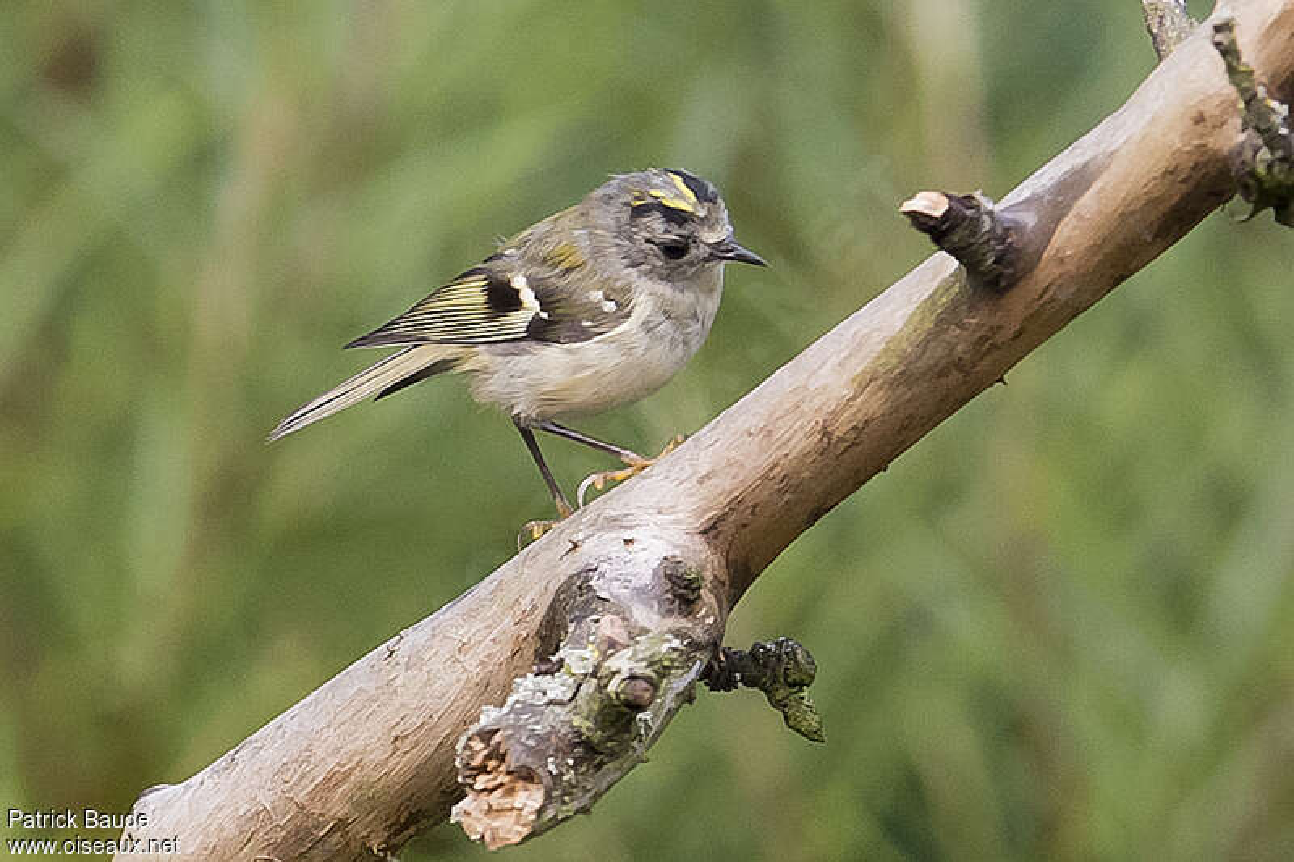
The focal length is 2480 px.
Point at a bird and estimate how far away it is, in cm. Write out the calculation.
Position in the image: (565, 314)
Edge pixels: (269, 435), (730, 232)
Apparent span = sqrt((730 - 269)**2 + (435 - 232)**2) = 504 px
Physical span ~ 8.4 cm
Distance from the camera = focal length * physical span / apparent span = 2480 * 8.4 / 504 = 41.3 cm
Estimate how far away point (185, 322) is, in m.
0.429
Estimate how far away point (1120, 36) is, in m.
0.475
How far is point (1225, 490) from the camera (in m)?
0.463
